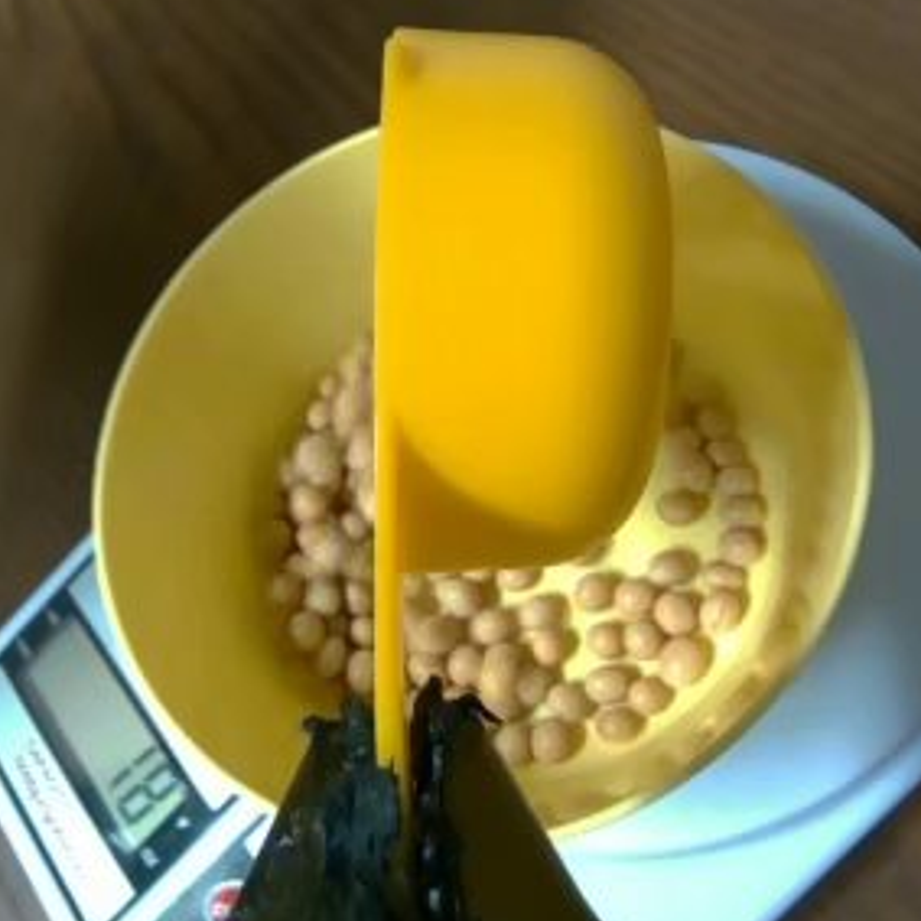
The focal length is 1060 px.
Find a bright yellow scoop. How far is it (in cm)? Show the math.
Location: (525, 219)
Opposite edges: (375, 398), (662, 398)
Size in the image = 662 - 375 = 287 px
True size ≈ 2.9 cm
Distance = focal length × true size / size in the image = 1060 × 2.9 / 287 = 10.7 cm
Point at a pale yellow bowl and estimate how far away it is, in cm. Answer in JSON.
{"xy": [258, 317], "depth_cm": 19.8}
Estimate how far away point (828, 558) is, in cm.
13.6
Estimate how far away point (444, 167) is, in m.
0.100
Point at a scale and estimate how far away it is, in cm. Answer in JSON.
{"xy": [135, 831], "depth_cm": 22.0}
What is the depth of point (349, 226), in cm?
19.5
